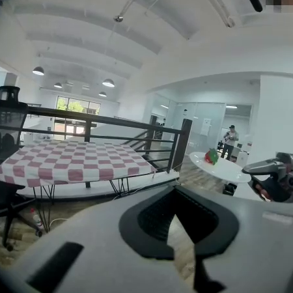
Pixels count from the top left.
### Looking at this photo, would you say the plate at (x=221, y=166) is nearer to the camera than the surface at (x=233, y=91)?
Yes.

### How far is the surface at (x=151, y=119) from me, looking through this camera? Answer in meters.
3.149 meters.

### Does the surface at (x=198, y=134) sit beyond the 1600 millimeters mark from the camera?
Yes.

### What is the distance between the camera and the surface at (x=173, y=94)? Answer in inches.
176.1 inches.

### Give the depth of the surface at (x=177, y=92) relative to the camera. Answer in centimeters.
454.9 centimeters.

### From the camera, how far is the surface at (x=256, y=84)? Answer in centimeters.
156.0 centimeters.

